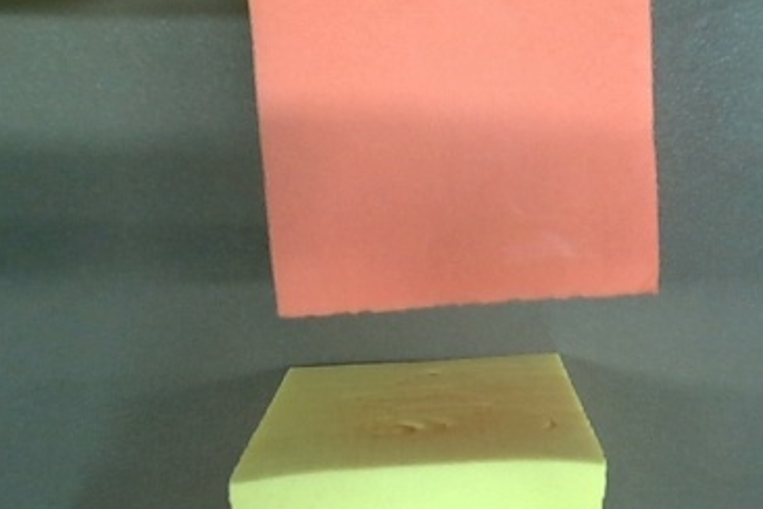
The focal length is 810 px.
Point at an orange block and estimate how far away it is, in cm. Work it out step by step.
Position in the image: (451, 94)
Edge pixels: (259, 108), (652, 82)
Span in pixels = sqrt((652 - 259)^2 + (108 - 82)^2) = 394 px
True span ≈ 5.8 cm
Distance = focal length * true span / span in pixels = 810 * 5.8 / 394 = 11.9 cm
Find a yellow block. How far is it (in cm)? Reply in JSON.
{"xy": [415, 493], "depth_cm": 12.8}
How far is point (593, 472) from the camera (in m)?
0.130
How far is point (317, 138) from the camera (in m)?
0.119
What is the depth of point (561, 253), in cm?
12.2
